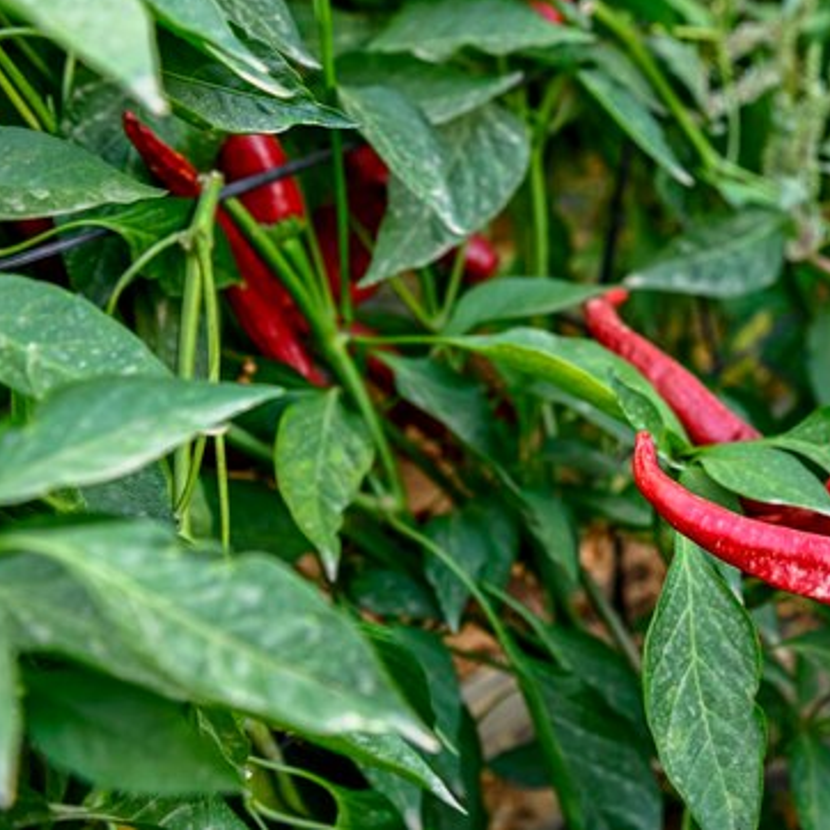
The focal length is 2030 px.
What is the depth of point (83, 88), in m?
0.63
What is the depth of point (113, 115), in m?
0.63
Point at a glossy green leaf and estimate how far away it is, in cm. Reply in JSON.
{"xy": [223, 631], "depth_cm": 41.6}
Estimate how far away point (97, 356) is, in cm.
50.2
